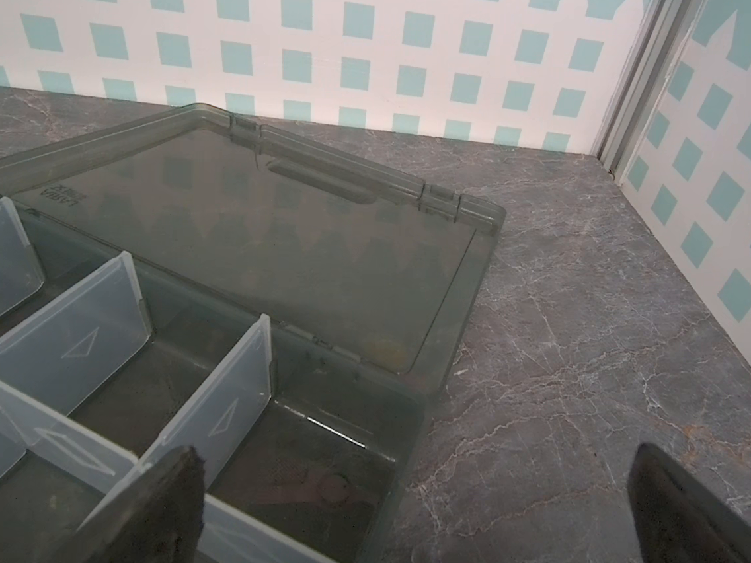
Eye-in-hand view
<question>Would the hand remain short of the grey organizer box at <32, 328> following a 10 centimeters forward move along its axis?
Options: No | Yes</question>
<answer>No</answer>
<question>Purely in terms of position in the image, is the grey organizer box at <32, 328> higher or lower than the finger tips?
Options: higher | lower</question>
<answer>higher</answer>
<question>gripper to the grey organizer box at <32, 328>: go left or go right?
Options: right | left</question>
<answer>left</answer>
